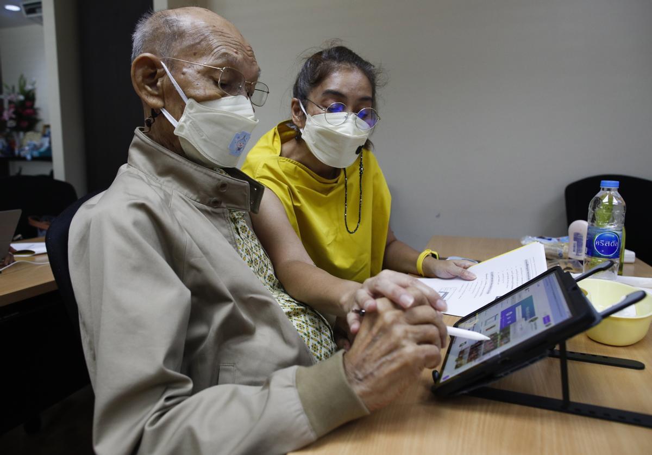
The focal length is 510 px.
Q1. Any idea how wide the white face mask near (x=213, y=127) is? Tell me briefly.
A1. Roughly 12.9 cm.

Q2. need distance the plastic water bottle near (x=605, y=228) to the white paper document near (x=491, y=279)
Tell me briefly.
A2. Just about 21.9 cm.

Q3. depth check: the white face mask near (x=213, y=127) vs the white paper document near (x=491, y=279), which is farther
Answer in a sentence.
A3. The white paper document is more distant.

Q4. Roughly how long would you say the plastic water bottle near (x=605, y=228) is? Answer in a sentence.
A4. It's 17.5 cm long.

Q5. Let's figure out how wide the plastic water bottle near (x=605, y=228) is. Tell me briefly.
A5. 6.1 cm

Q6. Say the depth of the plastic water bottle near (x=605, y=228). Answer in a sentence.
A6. Its depth is about 85.0 cm.

